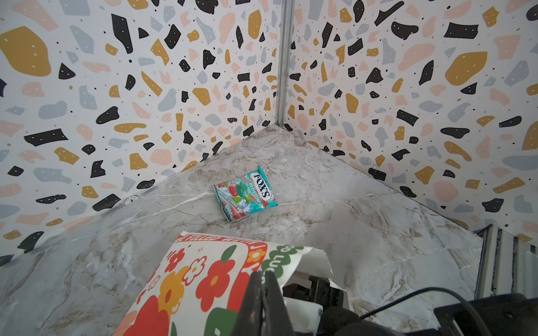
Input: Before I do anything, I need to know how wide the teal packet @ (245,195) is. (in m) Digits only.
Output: 0.140
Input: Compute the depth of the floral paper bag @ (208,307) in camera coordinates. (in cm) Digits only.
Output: 14.0
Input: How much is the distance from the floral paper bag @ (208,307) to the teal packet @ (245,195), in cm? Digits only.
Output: 35.6
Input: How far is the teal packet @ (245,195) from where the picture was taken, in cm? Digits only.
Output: 49.3
